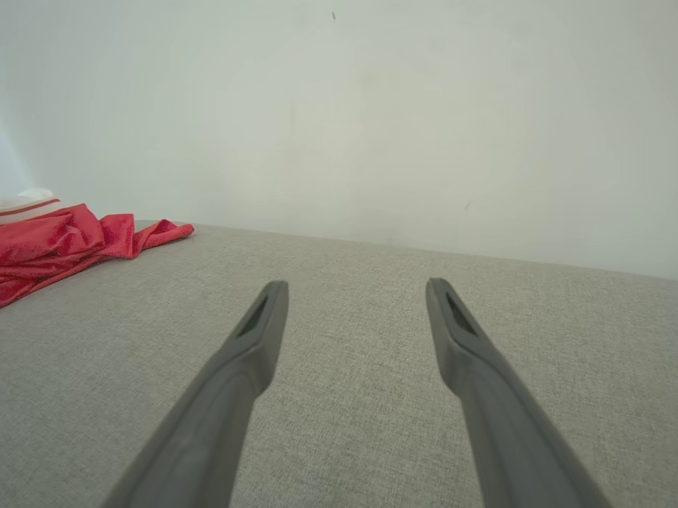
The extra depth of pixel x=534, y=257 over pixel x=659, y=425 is 30.9 cm.
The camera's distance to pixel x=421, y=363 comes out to 20.7 cm.
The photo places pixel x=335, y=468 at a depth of 15.7 cm.
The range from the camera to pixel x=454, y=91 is 42.8 cm.
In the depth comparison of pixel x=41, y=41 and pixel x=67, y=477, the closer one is pixel x=67, y=477.
